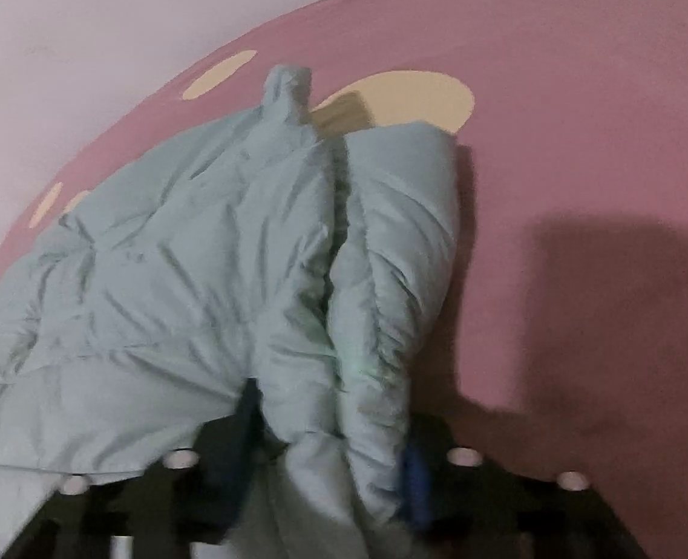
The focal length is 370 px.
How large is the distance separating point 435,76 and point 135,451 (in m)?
0.256

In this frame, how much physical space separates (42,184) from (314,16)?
70.2 centimetres

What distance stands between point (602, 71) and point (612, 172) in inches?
4.07

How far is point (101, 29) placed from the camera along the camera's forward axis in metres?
0.430

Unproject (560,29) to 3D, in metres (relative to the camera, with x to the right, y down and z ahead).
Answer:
(0.170, -0.196, 0.203)

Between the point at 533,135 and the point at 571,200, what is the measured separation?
1.79 inches

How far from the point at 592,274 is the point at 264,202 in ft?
0.410

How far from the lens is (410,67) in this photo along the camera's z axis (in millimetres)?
227

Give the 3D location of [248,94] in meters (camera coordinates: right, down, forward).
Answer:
(-0.086, -0.174, 0.309)

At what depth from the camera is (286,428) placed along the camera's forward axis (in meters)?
0.093

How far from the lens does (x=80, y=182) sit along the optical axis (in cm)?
43.5

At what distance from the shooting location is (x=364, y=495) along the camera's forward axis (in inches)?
3.12

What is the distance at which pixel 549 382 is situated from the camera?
9.3 centimetres

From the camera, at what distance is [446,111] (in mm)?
182

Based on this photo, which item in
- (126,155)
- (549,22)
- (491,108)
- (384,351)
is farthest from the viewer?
(126,155)

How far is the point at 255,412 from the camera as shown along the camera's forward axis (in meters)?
0.098

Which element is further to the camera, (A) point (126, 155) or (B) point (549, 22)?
(A) point (126, 155)

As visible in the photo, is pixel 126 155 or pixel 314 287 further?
pixel 126 155

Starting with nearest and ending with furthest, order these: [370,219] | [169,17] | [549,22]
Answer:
1. [370,219]
2. [549,22]
3. [169,17]

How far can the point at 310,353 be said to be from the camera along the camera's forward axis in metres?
0.102

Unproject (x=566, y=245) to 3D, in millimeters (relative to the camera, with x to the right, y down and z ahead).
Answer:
(78, -13, 114)

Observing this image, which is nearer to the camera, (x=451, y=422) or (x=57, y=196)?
(x=451, y=422)
